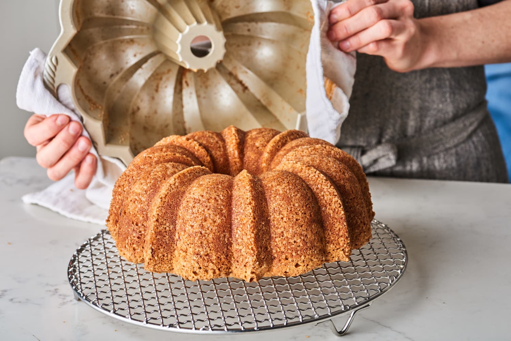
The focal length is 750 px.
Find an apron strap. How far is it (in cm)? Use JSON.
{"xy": [418, 143], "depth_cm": 102.9}
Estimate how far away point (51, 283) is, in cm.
70.1
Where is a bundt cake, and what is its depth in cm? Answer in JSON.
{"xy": [239, 206], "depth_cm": 61.7}
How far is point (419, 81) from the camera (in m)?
1.01
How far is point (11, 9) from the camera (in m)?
1.25
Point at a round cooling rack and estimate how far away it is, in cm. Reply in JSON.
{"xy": [236, 294], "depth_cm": 62.6}
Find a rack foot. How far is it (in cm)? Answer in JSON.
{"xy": [347, 322], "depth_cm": 60.9}
